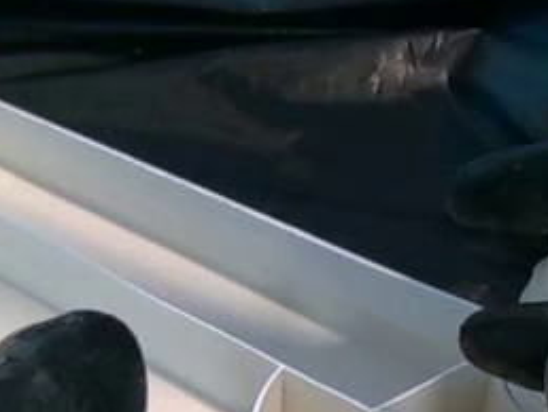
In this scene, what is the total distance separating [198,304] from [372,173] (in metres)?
0.104

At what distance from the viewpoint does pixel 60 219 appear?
318mm

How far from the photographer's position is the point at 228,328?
0.267 metres

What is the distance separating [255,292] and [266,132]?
0.112 m

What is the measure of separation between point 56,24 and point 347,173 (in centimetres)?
18.8

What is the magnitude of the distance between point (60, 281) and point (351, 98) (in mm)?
167

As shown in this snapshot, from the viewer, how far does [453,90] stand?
0.380 metres

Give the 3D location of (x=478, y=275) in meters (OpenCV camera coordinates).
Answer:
(0.070, 0.024, 0.291)

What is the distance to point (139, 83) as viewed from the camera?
1.361 ft

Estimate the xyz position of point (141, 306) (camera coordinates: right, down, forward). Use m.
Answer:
(-0.040, 0.031, 0.258)

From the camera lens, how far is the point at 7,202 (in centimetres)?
32.7

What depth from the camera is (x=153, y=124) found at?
0.389 m

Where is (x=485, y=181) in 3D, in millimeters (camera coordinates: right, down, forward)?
(61, -7, 249)

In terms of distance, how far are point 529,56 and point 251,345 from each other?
21.1 centimetres

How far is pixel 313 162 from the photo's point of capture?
356mm

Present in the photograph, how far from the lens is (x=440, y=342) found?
9.70 inches

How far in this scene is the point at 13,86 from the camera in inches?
16.62
